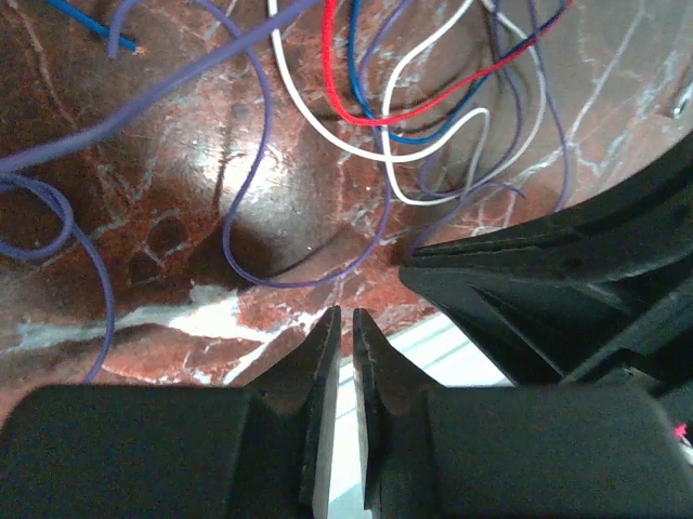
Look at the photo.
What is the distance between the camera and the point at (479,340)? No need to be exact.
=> 18 cm
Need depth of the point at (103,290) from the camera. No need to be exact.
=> 12 cm
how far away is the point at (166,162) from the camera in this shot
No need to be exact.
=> 11 cm
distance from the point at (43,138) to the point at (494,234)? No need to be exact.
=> 15 cm
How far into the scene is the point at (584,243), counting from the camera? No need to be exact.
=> 13 cm
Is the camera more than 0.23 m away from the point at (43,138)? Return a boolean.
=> false
